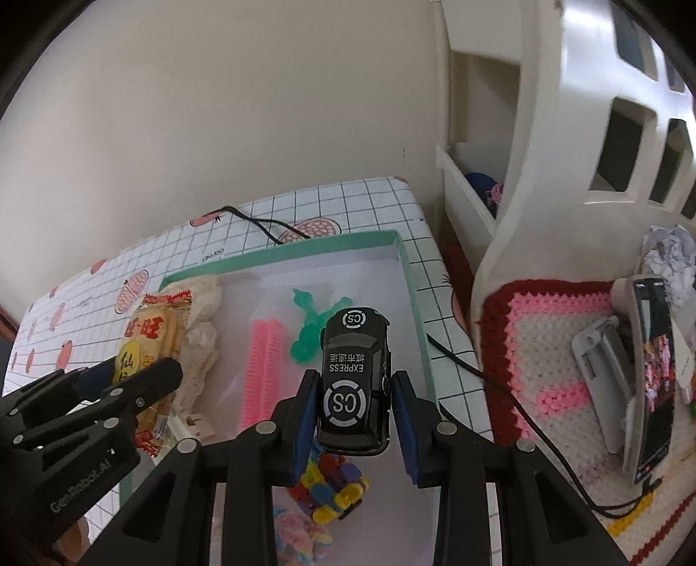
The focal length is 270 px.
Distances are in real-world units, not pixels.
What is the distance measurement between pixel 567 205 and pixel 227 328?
254mm

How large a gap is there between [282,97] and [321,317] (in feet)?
1.016

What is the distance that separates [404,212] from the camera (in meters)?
0.267

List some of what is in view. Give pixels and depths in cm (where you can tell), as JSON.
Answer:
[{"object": "green-rimmed box", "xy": [305, 250], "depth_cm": 21.6}, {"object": "crocheted mat", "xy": [561, 348], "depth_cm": 16.3}, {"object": "pink comb", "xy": [260, 370], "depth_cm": 15.9}, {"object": "phone", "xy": [653, 383]}, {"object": "black toy car", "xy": [353, 378], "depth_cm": 10.3}]

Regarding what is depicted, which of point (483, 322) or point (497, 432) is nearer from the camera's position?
point (497, 432)

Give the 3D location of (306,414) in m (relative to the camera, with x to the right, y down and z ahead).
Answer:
(-0.015, 0.038, 0.087)

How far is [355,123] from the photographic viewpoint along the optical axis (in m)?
0.316

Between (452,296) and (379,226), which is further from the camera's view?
(379,226)

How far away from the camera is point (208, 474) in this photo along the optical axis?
60mm

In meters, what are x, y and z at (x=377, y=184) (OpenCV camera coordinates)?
(0.033, -0.147, 0.303)

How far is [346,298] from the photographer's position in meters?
0.202

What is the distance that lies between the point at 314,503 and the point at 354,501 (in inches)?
0.77

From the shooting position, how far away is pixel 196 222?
0.322 m

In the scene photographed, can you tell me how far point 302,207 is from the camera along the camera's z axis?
0.295 meters

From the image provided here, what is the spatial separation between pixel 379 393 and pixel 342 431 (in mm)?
22

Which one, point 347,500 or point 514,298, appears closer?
point 347,500

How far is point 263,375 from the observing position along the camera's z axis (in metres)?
0.156

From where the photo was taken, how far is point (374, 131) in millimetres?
328
